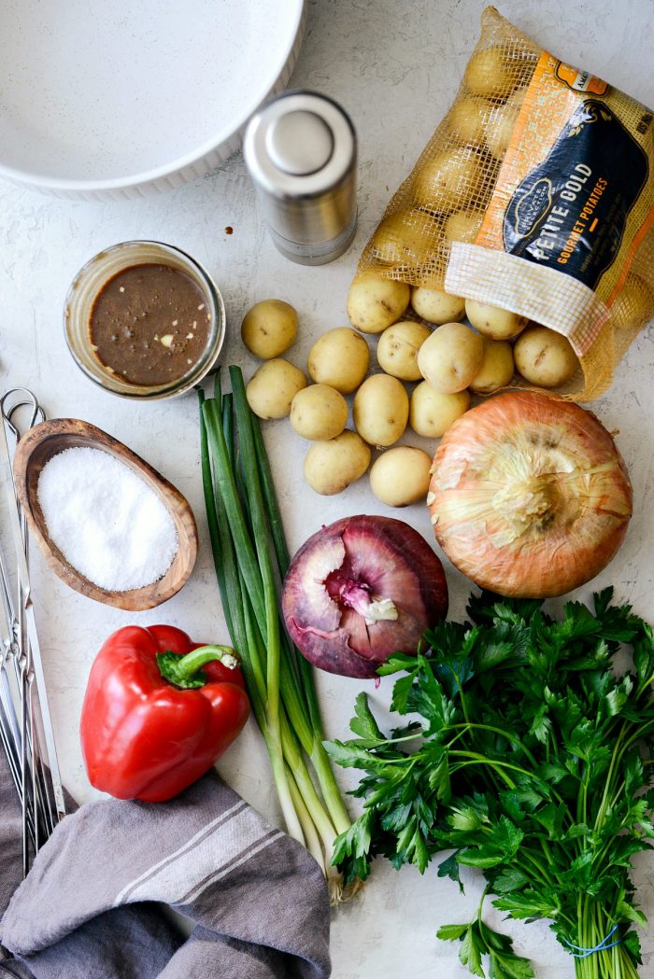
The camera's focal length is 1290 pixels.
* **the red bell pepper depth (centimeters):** 65.5
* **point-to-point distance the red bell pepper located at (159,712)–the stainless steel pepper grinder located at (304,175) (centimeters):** 27.6
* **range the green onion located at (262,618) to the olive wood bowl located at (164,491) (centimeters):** 8.6
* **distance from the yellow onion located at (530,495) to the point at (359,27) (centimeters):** 28.2
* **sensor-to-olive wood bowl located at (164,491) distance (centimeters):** 67.2
